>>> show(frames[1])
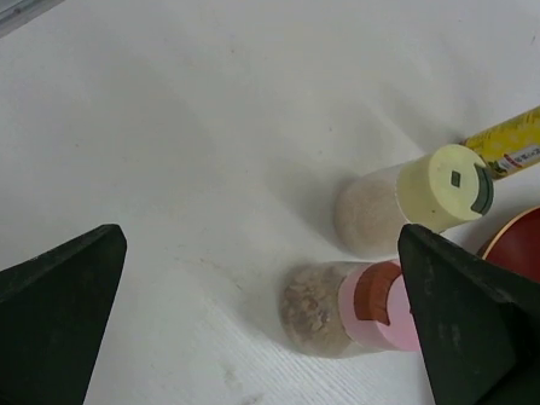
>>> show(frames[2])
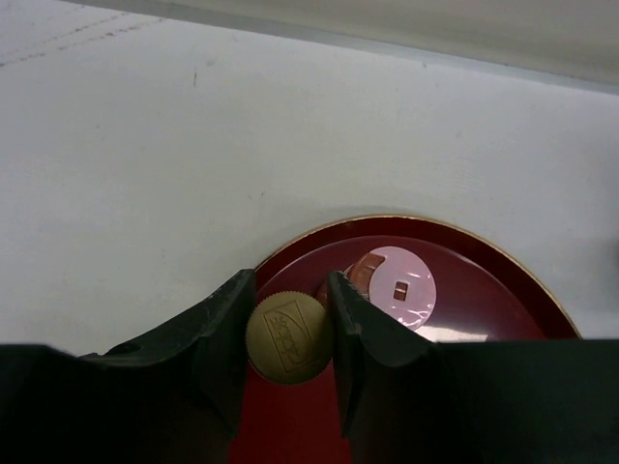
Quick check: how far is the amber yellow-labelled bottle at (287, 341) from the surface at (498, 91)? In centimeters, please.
38.4
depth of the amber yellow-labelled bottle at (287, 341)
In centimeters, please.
11.0
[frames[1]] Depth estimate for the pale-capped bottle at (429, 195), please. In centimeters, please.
26.2
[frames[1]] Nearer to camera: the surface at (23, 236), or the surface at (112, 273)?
surface at (112, 273)
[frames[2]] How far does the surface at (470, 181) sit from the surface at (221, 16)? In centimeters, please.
29.8
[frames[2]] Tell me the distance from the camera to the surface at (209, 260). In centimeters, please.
30.4
